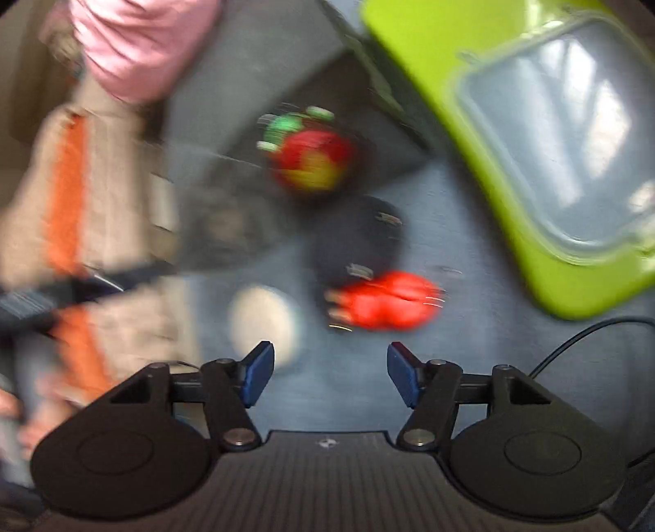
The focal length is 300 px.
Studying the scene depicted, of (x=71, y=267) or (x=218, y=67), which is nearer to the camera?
(x=218, y=67)

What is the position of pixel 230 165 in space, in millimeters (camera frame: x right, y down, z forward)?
(-143, -164, 407)

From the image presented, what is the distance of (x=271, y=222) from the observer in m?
0.366

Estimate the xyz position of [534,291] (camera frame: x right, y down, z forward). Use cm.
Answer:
(15.2, 1.0, 18.8)

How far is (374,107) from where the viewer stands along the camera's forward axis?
28.2 cm

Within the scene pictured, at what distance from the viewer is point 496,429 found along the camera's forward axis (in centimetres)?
5.4

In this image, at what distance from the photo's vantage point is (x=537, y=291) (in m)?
0.185

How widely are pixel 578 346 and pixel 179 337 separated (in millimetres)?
853

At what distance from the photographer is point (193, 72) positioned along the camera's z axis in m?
0.477

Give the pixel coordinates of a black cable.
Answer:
(577, 337)

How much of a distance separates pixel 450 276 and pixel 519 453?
223mm

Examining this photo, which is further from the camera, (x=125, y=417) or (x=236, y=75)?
(x=236, y=75)

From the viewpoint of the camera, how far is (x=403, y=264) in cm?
27.6

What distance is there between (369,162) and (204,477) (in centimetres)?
29.5

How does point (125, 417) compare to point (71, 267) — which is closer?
point (125, 417)

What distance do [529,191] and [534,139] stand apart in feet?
0.139

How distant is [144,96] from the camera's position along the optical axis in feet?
1.602

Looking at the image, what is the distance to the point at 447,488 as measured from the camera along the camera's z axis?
0.041 metres
